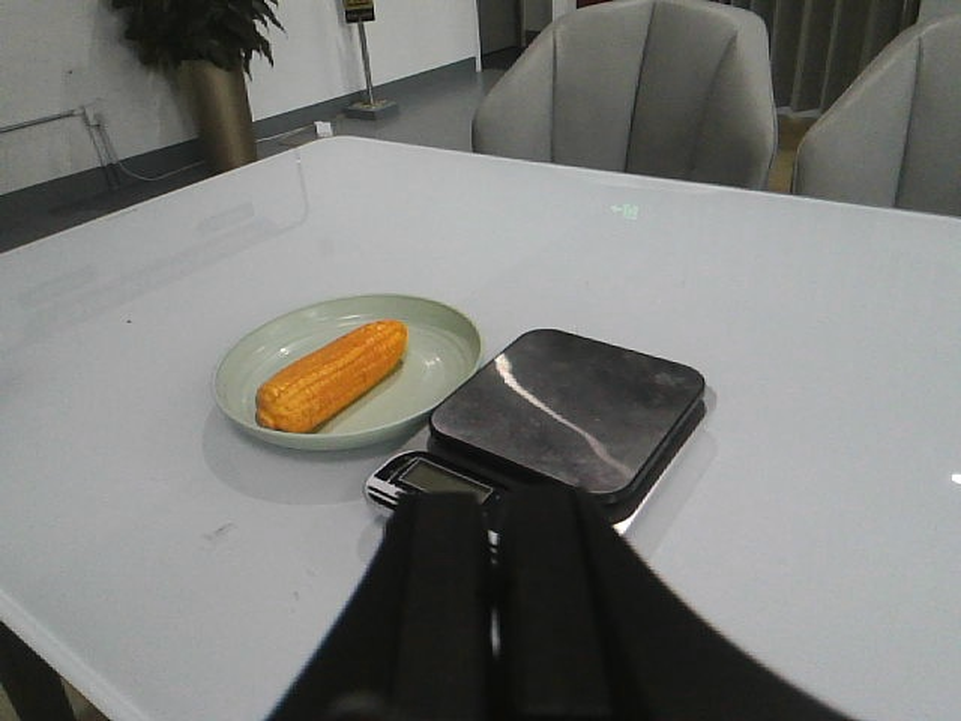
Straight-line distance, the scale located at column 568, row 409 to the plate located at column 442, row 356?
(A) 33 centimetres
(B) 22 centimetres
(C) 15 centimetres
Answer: C
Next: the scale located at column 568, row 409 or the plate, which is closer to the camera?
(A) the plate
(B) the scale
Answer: B
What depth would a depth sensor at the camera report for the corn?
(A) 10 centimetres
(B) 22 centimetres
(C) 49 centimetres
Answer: C
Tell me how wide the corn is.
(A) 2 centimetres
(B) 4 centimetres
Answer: B
